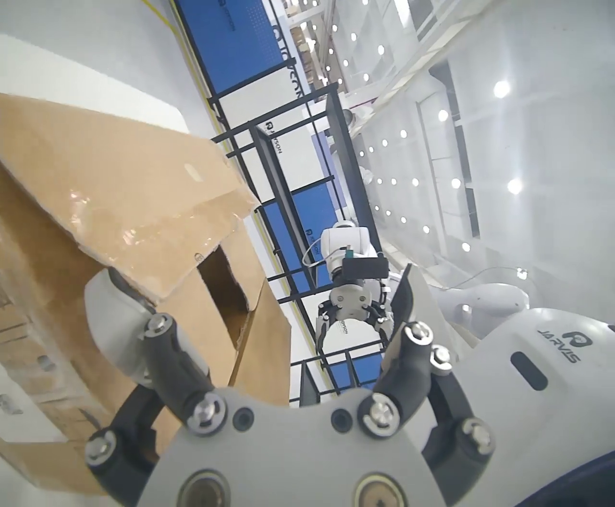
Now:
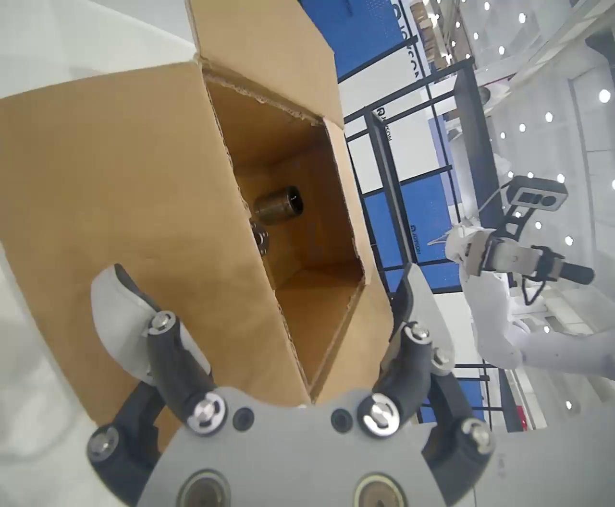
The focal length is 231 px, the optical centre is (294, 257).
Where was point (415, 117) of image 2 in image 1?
[299, 132]
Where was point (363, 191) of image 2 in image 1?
[261, 200]
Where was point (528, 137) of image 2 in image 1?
[389, 150]
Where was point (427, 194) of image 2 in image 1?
[317, 201]
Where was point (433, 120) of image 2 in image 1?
[315, 136]
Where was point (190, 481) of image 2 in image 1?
on the gripper
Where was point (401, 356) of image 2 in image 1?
on the gripper
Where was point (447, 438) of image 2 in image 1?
on the gripper
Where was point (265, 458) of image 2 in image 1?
on the gripper
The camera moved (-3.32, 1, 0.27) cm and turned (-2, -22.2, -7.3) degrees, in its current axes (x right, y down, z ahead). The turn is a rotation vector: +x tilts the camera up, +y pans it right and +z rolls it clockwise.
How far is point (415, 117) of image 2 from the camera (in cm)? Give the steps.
Same point in image 1: (299, 132)
Lens distortion: small
With the camera's turn undone = (299, 132) rotated by (2, 22.2, 7.3) degrees = (415, 115)
Parallax in y = 115 − 117 = -2 px, too small to triangulate
Depth ≈ 242.8 cm
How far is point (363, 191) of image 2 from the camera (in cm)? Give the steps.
Same point in image 1: (261, 200)
Lens distortion: small
With the camera's turn undone = (261, 200) rotated by (2, 22.2, 7.3) degrees = (360, 192)
Parallax in x = 360 − 363 = -3 px, too small to triangulate
Depth ≈ 300.2 cm
